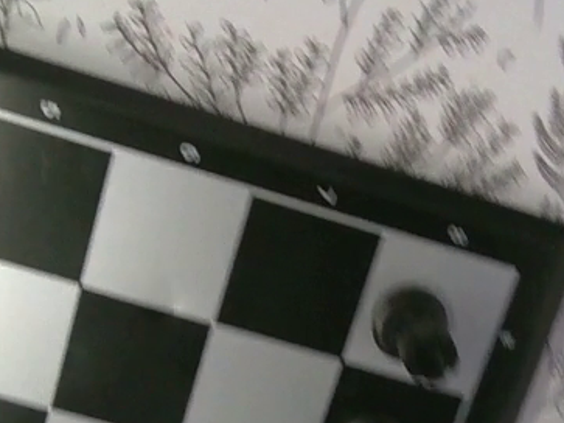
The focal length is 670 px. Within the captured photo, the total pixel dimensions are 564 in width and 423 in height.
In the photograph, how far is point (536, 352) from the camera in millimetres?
155

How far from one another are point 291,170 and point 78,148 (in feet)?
0.155

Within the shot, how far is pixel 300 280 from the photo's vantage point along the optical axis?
0.153 meters

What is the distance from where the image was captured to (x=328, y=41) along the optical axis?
0.163m

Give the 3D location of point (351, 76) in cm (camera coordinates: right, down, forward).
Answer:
(1.7, -3.2, 16.4)

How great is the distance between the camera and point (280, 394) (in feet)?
0.512

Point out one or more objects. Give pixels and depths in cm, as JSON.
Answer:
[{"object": "board", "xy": [14, 254], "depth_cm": 15.3}]

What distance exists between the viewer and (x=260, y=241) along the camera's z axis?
0.152 metres

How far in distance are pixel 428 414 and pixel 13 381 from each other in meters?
0.099

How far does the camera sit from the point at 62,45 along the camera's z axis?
164 millimetres

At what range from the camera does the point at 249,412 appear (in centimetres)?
15.6

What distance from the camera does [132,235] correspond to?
0.500ft

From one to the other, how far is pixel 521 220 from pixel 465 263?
16 millimetres

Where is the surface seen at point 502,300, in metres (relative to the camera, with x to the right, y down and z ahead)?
(0.052, 0.021, 0.153)

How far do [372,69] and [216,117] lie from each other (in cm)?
4.0
